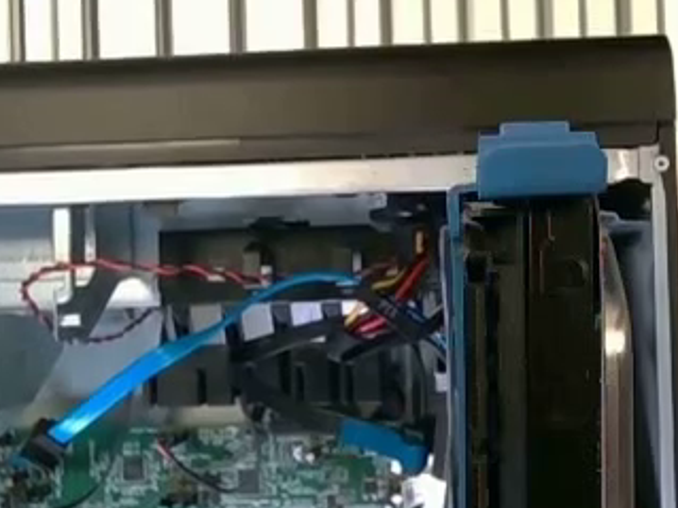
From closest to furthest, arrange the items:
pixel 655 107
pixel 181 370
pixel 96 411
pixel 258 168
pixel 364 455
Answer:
1. pixel 655 107
2. pixel 258 168
3. pixel 96 411
4. pixel 181 370
5. pixel 364 455

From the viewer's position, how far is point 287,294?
1.112 feet

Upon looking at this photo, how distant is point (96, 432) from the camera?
0.443 m

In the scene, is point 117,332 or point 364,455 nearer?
point 117,332

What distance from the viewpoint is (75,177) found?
286 millimetres

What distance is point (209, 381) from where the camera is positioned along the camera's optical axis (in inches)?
13.94

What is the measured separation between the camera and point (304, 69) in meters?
0.275

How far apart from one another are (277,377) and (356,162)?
0.115 m

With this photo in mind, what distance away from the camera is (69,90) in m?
0.288

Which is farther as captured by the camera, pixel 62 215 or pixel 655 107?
pixel 62 215

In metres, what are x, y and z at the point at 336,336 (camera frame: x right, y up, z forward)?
(0.000, -0.030, 0.307)

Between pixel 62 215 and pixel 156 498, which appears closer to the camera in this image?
pixel 62 215

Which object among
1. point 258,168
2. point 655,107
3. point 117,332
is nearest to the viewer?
point 655,107

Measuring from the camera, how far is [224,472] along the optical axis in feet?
1.413

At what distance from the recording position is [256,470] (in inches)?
16.82

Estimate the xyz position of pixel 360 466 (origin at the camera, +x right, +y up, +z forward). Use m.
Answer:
(0.011, -0.106, 0.419)

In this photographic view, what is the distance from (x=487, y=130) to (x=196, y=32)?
0.816ft

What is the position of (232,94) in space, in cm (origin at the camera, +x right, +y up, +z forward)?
(-3.3, 5.1, 27.8)

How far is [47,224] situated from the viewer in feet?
1.188

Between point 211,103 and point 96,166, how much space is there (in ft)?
0.141

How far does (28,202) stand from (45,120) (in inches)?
1.08

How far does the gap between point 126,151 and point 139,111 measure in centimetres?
1.4

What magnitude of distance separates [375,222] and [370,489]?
0.155 metres
